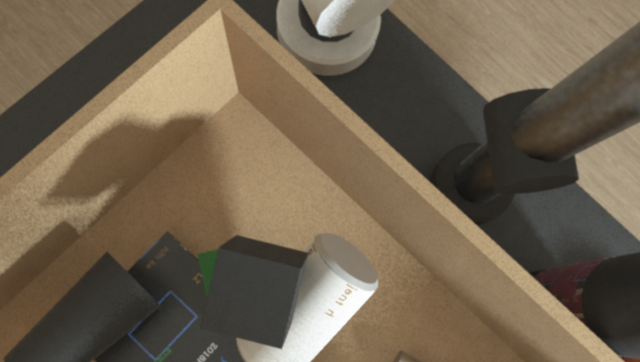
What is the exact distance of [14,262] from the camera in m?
0.489

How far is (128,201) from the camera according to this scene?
571mm

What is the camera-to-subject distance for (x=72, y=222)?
20.51 inches

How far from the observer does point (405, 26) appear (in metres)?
0.635

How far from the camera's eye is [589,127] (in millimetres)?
342

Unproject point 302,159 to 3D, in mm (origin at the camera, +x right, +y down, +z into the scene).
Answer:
(-18, -22, 590)

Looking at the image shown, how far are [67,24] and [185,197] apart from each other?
117.9 centimetres

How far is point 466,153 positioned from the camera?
568 millimetres

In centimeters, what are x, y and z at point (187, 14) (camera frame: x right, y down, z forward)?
(-14.4, -18.0, 62.4)

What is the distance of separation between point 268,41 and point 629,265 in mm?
305

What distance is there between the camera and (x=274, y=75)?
46.4 cm

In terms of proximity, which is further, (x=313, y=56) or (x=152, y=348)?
(x=313, y=56)

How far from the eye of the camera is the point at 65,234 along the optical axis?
529 mm

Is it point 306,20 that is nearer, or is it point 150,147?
point 150,147

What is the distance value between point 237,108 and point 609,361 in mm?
408

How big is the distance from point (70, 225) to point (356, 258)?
0.262 meters

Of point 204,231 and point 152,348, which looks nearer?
point 152,348
